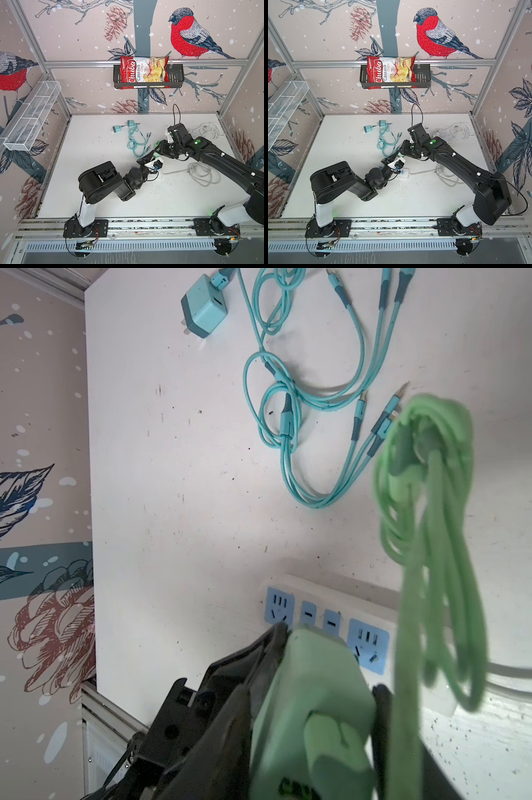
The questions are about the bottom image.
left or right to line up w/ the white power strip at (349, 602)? Right, I think.
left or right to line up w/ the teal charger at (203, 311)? Left, I think.
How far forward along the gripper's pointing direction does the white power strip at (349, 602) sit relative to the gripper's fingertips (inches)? 5.6 inches or so.
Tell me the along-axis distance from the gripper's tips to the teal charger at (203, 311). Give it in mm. The teal charger at (203, 311): 343 millimetres.
